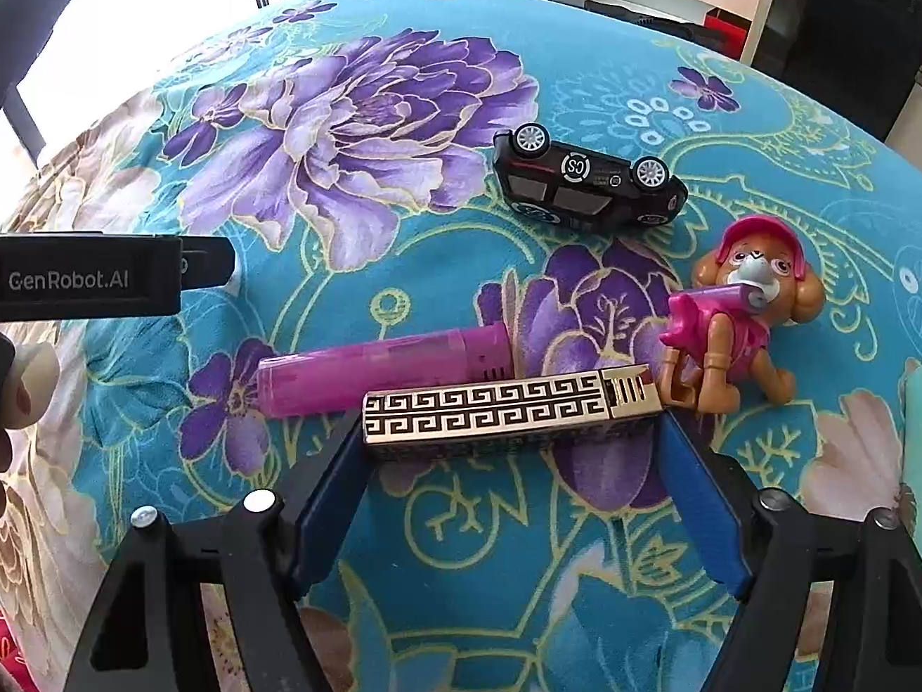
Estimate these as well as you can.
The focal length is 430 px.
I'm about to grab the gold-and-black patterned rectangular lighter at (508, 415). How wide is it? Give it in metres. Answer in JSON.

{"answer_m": 0.016}

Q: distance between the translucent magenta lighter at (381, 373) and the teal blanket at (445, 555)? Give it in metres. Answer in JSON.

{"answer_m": 0.056}

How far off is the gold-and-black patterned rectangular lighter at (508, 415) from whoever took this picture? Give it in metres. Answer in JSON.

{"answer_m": 0.109}

